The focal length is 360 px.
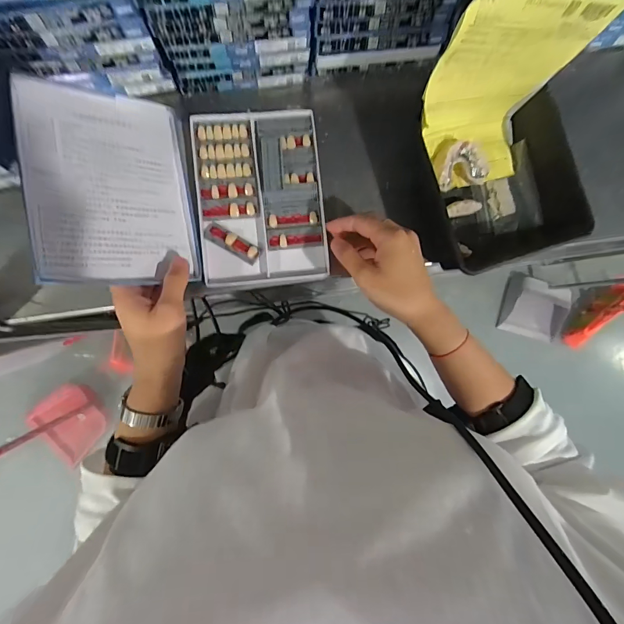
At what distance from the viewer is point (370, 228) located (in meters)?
0.349

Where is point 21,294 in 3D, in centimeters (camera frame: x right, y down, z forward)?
(-30.7, -1.8, 38.3)

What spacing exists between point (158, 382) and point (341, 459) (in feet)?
0.654

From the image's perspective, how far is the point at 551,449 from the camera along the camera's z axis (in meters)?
0.327

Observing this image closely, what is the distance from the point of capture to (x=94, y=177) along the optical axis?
0.347m

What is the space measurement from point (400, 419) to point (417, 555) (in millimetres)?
101

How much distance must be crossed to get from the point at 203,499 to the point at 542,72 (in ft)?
1.557

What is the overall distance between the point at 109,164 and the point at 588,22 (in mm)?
443

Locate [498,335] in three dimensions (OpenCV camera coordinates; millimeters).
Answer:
(745, 94, 1447)

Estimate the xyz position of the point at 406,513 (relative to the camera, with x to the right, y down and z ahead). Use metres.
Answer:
(0.052, 0.110, 0.198)

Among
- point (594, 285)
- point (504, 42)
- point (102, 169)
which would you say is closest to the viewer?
point (504, 42)

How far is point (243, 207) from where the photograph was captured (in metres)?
0.401

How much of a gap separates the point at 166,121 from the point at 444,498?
17.04 inches

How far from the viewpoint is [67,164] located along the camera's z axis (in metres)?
0.333

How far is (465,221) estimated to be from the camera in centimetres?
42.9

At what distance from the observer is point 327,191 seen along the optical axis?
42.0cm

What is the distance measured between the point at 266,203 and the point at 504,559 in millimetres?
360

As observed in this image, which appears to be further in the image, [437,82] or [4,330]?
[4,330]

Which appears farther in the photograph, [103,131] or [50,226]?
[103,131]

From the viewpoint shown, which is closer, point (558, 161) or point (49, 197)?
point (49, 197)

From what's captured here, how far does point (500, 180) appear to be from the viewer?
429mm

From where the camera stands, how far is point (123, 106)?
0.370 m

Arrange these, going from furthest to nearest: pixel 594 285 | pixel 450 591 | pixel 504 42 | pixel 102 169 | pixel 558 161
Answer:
pixel 594 285, pixel 558 161, pixel 102 169, pixel 504 42, pixel 450 591
